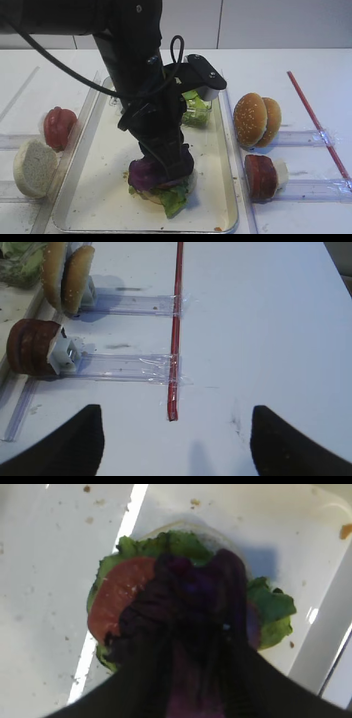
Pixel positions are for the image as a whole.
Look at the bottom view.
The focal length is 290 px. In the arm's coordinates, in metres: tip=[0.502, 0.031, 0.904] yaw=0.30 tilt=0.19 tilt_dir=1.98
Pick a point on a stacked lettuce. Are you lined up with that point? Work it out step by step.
Stacked lettuce: pixel (271, 608)
Going straight down, the gripper lands at: (195, 646)
Error right in the image ≈ 0.037 m
Error up in the image ≈ 0.007 m
Image right, in the arm's axes = (cos(yaw), sin(yaw)) = (cos(0.30), sin(0.30)) = (0.955, 0.296)
Image up, in the arm's axes = (-sin(yaw), cos(yaw)) = (-0.296, 0.955)
Move = error right × image right + error up × image up = 0.037 × (0.955, 0.296) + 0.007 × (-0.296, 0.955) = (0.033, 0.018) m
Target = tip + move = (0.502, 0.031) + (0.033, 0.018) = (0.535, 0.049) m
Distance to move = √(0.033² + 0.018²) = 0.038 m
Lined up (within 0.02 m)? 0.038 ≥ 0.02, so no
